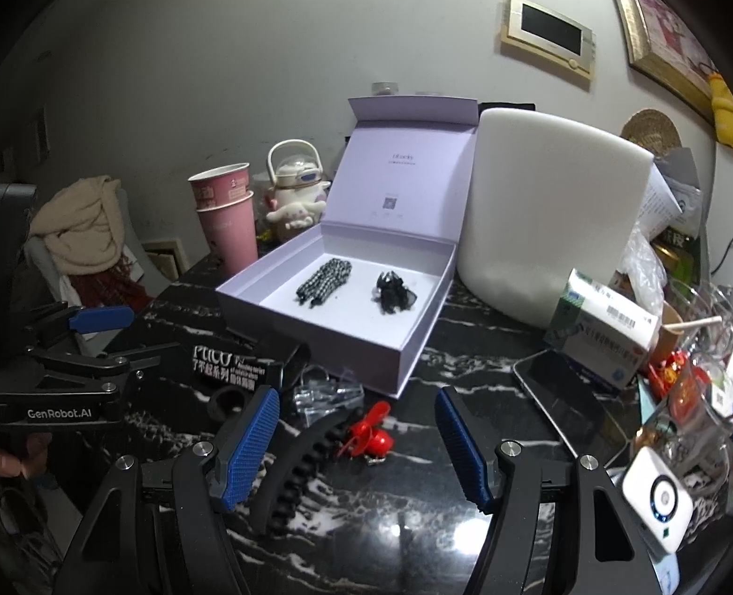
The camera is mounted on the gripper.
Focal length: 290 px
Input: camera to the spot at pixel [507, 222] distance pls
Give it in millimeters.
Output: Roughly 312 millimeters.
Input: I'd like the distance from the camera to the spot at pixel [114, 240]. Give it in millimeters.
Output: About 679 millimeters from the camera.
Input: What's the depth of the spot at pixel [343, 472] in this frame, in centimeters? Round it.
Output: That's 19 centimeters.
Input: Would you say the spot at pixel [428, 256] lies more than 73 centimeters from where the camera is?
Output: No
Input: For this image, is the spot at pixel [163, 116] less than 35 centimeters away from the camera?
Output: No
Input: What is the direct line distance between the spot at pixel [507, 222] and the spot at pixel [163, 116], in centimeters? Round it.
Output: approx 104 centimeters
